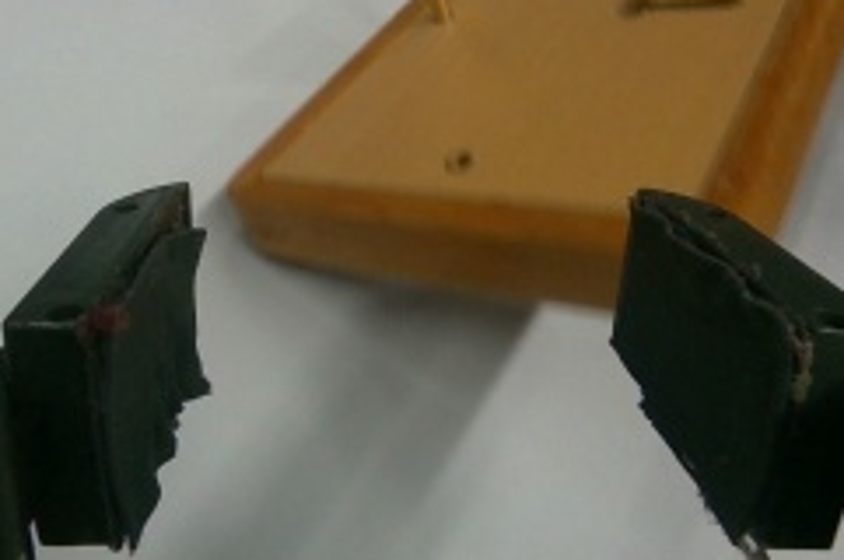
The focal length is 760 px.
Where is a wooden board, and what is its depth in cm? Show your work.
Position in the image: (450, 173)
Opposite edges: (261, 152), (835, 63)
Size in the image = √((835 - 261)² + (152 - 63)²) = 581 px
Actual size ≈ 13.5 cm
Depth = focal length × actual size / size in the image = 760 × 13.5 / 581 = 17.7 cm
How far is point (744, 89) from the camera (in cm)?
15.3
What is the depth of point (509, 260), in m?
0.151
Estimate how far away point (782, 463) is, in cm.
7.1
